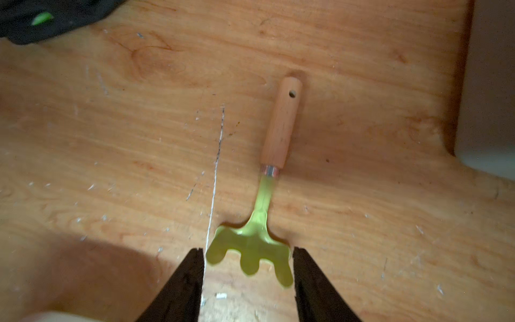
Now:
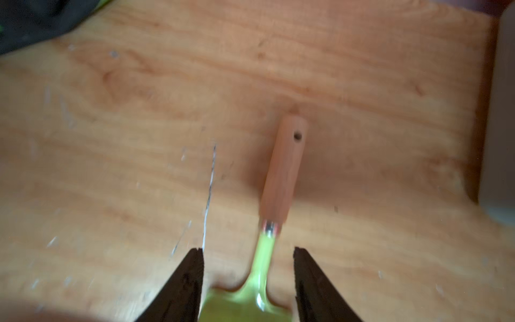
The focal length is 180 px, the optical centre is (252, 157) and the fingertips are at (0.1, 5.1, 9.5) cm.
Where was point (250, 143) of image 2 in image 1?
[253, 106]
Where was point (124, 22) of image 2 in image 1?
[147, 8]
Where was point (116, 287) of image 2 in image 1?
[143, 223]
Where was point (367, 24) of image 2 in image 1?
[355, 3]
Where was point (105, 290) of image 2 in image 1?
[134, 226]
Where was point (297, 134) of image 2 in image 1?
[292, 93]
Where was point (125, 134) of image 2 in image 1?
[149, 99]
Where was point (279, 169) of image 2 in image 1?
[278, 123]
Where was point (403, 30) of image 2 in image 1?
[387, 7]
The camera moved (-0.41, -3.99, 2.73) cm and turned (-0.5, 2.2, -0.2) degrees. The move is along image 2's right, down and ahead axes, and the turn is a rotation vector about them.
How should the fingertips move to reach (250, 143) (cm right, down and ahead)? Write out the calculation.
Same point in image 1: (253, 106)
Lens distortion: small, but non-square pixels can throw off triangulation
Depth ≈ 16.0 cm
Right of the camera = (x - centre x) × depth / focal length = (250 - 252) × 16.0 / 180 = -0.2 cm
Down from the camera = (y - centre y) × depth / focal length = (143 - 157) × 16.0 / 180 = -1.2 cm
From the fingertips = (right, down, depth) - fingertips = (-0.2, -1.2, 16.0) - (0.1, 5.1, 9.5) = (-0.3, -6.3, 6.5) cm
Would the fingertips close on that exact spot? no
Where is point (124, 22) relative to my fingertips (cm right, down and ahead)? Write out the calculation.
Same point in image 1: (147, 8)
Lens distortion: small, but non-square pixels can throw off triangulation
Depth ≈ 17.2 cm
Right of the camera ≈ -12.2 cm
Down from the camera ≈ -12.0 cm
From the fingertips = (right, down, depth) - fingertips = (-12.2, -12.0, 17.2) - (0.1, 5.1, 9.5) = (-12.3, -17.1, 7.7) cm
Would the fingertips close on that exact spot? no
